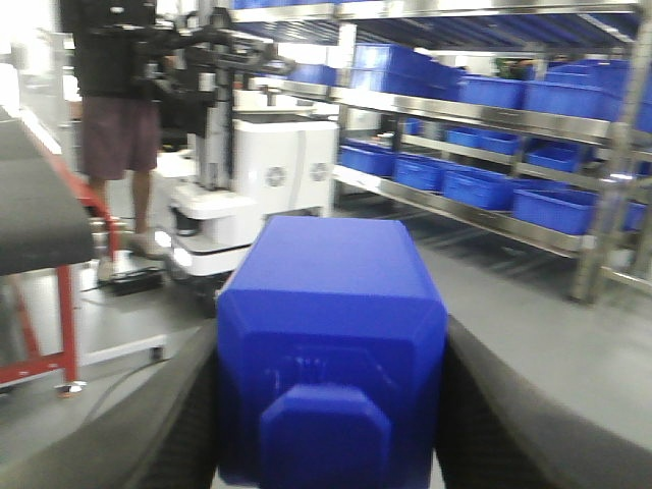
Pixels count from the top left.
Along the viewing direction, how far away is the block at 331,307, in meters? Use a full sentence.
In this image, the depth of the block at 331,307 is roughly 0.093 m.
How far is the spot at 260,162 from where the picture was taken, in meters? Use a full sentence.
The spot at 260,162 lies at roughly 2.060 m from the camera.
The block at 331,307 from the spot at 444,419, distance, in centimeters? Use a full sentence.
Measured in 3D, the distance from the block at 331,307 to the spot at 444,419 is 3.2 cm.
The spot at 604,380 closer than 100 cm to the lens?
No
